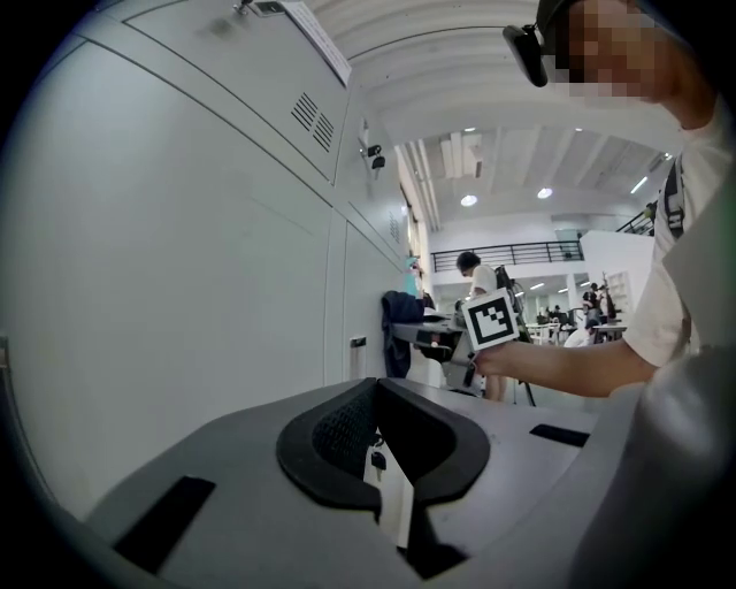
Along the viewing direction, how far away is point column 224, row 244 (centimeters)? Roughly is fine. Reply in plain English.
From the look of it, point column 224, row 244 is 8cm from the camera.
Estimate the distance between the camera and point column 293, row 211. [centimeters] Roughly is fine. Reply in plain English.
Point column 293, row 211 lies at roughly 13cm from the camera.
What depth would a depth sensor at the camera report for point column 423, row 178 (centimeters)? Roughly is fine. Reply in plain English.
The range from the camera to point column 423, row 178 is 396cm.
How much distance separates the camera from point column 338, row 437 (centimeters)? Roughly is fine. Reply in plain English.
The z-distance from the camera to point column 338, row 437 is 6cm.
